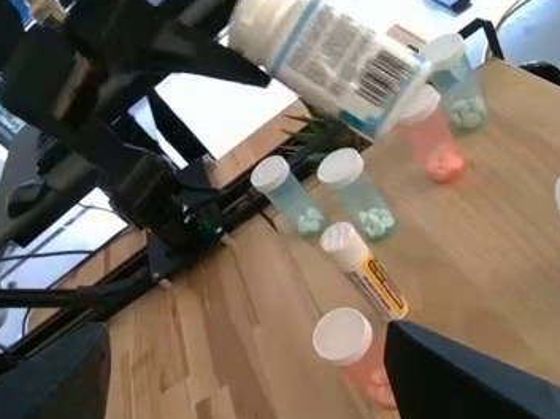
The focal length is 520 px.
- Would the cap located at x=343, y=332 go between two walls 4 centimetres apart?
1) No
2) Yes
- 2
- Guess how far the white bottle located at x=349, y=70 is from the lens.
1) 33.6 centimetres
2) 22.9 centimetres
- 2
